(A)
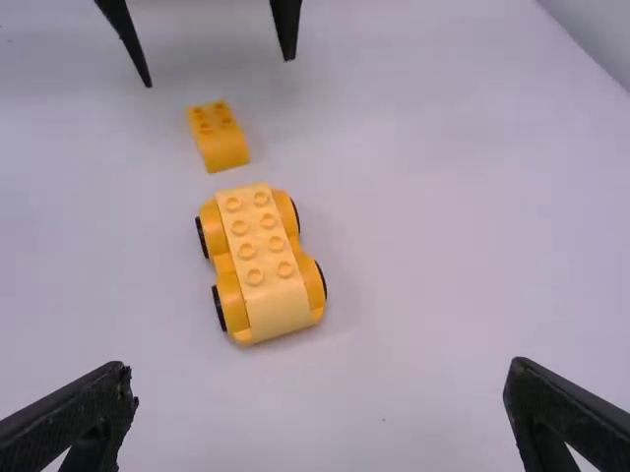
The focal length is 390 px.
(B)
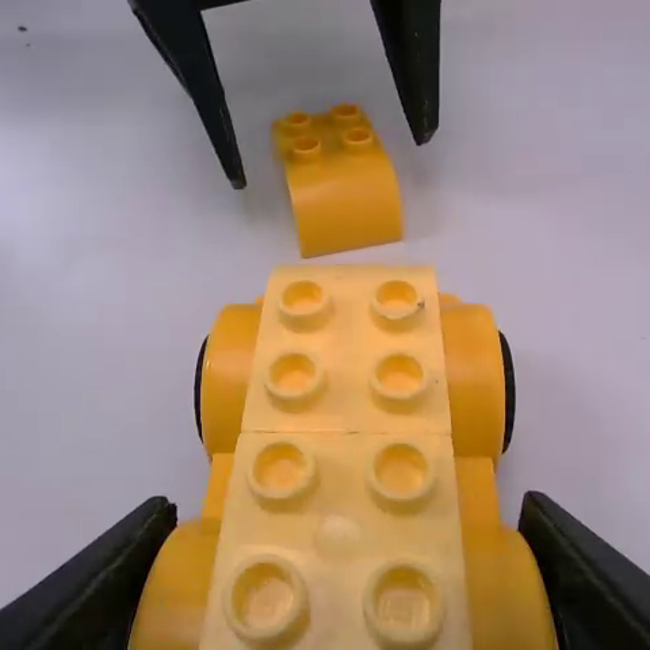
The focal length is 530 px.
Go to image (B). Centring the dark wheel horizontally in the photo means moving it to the left.
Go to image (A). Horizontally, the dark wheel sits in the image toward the left.
